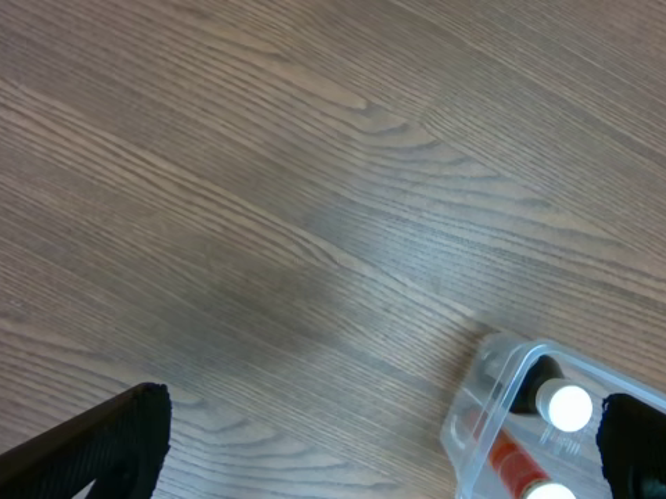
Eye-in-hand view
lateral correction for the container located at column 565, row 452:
Right by 166 millimetres
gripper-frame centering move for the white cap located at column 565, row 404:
Right by 116 millimetres / down by 141 millimetres
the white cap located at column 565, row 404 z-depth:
285 millimetres
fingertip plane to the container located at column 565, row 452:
216 millimetres
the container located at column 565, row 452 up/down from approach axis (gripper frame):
Down by 274 millimetres
